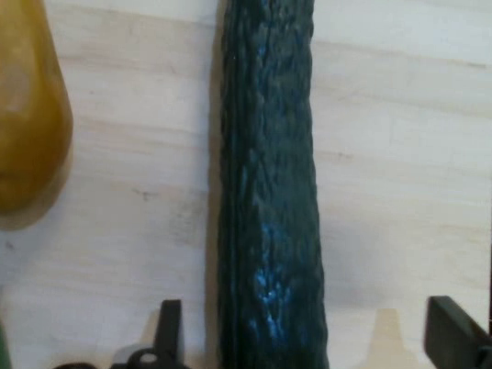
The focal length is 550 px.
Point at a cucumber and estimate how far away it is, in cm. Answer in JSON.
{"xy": [273, 323], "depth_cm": 18.3}
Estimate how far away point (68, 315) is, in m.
0.216
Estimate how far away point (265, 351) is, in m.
0.182
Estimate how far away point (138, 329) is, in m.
0.217
